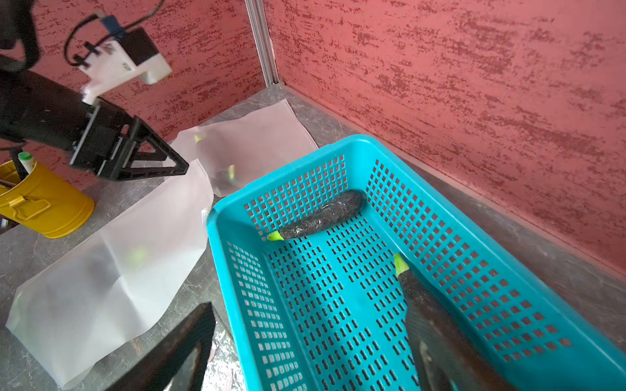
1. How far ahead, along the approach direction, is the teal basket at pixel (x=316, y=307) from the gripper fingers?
141mm
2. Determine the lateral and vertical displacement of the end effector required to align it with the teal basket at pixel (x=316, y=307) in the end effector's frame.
right 8mm; down 179mm
